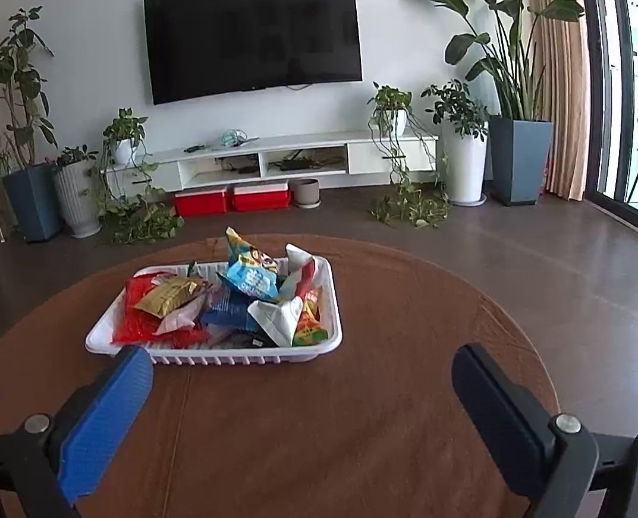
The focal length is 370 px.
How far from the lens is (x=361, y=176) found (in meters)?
2.359

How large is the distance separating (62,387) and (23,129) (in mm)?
2451

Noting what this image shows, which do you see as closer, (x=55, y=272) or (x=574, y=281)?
(x=574, y=281)

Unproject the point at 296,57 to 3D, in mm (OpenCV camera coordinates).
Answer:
(-124, -1200, 1941)

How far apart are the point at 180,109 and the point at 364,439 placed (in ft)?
7.527

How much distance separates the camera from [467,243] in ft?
5.462

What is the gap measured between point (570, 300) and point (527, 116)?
125.6 centimetres

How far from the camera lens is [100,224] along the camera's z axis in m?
2.127

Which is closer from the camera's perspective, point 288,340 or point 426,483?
point 426,483

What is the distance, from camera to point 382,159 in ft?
6.442

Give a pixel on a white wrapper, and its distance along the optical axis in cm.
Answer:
(278, 318), 32.8 cm

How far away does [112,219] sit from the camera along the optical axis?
6.951 feet

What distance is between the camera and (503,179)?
205.2cm

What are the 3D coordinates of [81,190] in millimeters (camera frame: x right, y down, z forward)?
(-1488, -419, 1911)

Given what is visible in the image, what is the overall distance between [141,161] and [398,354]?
82.76 inches

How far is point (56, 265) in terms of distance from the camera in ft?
5.638

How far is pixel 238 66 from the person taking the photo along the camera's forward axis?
1941 millimetres

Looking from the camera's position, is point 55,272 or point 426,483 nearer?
point 426,483

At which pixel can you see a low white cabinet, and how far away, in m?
[275,160], 2.179 m
